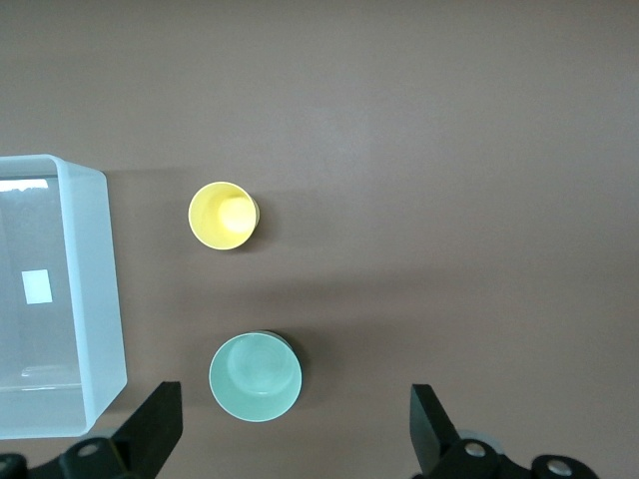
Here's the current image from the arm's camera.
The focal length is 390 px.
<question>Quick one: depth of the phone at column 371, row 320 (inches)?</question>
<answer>not found</answer>
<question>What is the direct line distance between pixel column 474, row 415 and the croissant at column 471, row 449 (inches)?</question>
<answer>not found</answer>
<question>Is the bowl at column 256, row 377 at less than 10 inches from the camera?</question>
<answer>no</answer>
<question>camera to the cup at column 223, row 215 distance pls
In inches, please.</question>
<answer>~20.0 inches</answer>
